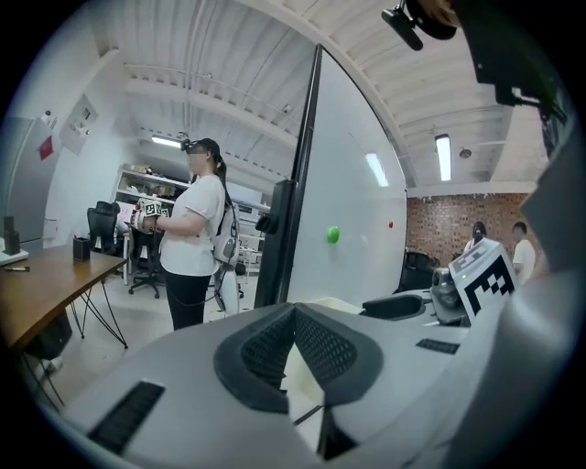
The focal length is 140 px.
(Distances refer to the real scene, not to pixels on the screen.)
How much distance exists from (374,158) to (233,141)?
3630 mm

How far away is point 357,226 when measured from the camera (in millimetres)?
365

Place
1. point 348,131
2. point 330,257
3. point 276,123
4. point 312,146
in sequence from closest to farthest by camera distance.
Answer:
point 312,146
point 330,257
point 348,131
point 276,123

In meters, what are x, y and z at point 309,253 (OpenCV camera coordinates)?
(0.026, 0.036, 0.243)

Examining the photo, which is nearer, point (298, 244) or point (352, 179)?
point (298, 244)

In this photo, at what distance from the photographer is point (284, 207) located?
192mm

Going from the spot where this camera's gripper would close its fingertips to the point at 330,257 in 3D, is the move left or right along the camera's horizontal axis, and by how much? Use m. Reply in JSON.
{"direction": "right", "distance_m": 0.070}

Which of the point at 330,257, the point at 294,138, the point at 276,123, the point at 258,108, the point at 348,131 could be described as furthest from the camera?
the point at 294,138

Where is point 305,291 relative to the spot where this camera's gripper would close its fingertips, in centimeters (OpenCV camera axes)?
(1.2, 5.5, 13.1)

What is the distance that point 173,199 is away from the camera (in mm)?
2854

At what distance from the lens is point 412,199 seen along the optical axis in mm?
3058

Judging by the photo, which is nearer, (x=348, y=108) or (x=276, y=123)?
(x=348, y=108)

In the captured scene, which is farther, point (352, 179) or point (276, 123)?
point (276, 123)

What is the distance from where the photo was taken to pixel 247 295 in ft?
9.001

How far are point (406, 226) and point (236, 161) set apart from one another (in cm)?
437.2

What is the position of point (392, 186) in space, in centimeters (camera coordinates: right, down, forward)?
(56.1, -26.7, 67.5)

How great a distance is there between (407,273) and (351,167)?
1822 millimetres

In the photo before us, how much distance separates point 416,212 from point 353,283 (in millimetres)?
4072

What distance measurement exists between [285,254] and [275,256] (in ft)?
0.048

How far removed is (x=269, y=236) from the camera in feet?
0.643

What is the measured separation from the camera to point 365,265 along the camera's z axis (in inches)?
16.67

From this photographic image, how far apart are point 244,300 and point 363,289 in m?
2.684

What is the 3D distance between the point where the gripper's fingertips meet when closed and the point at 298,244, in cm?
12.0

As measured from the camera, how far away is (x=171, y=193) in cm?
293.6

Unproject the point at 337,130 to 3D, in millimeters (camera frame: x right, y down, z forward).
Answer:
(108, -259, 294)

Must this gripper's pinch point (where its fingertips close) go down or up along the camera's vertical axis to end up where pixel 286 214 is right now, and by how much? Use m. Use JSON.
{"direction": "up", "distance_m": 0.079}

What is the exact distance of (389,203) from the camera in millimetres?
618
